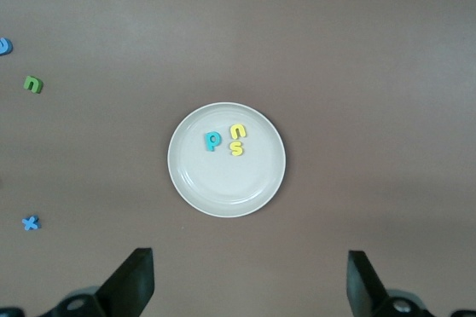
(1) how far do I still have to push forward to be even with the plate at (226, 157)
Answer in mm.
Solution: 413 mm
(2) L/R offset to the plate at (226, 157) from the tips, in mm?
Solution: Left: 70 mm
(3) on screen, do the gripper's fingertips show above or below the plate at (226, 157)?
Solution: Below
